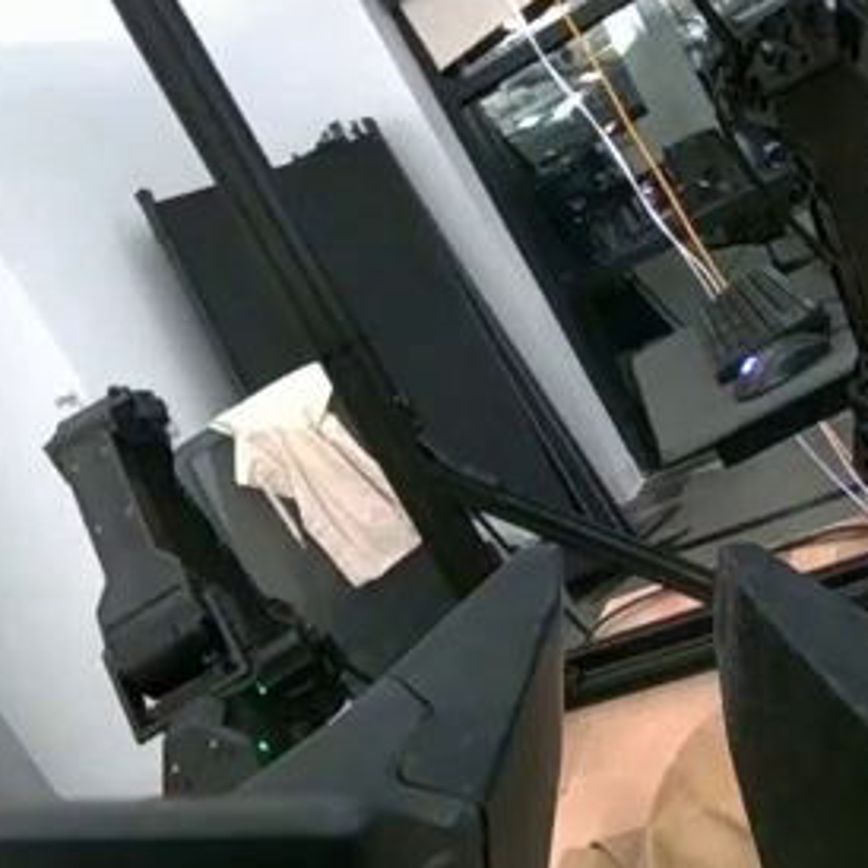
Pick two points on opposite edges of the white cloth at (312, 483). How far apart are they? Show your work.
Physical size ≈ 43.7 cm
Edge pixels: (259, 391), (369, 580)
Size in the image = √((369 − 259)² + (580 − 391)²) = 219 px
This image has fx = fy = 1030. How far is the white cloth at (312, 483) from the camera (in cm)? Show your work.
Depth = focal length × physical size / size in the image = 1030 × 43.7 / 219 = 205.5 cm
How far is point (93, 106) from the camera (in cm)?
335.8
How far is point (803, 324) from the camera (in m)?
1.273
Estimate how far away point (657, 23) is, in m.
3.409
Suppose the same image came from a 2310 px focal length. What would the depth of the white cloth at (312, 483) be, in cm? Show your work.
Depth = focal length × physical size / size in the image = 2310 × 43.7 / 219 = 460.9 cm
